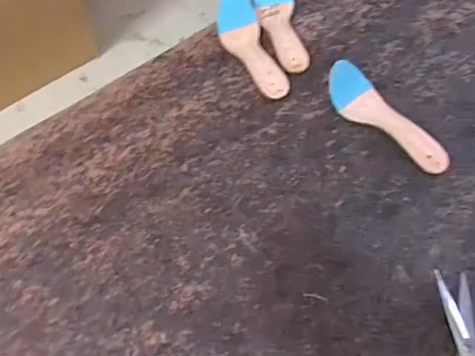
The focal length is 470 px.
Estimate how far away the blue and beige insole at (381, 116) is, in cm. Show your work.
Edge pixels: (330, 69), (443, 173)
True span ≈ 23.4 cm
Span in the image = √((443 − 330)² + (173 − 69)²) = 154 px
Distance from the camera = focal length × true span ÷ span in the image = 470 × 23.4 ÷ 154 = 71.4 cm
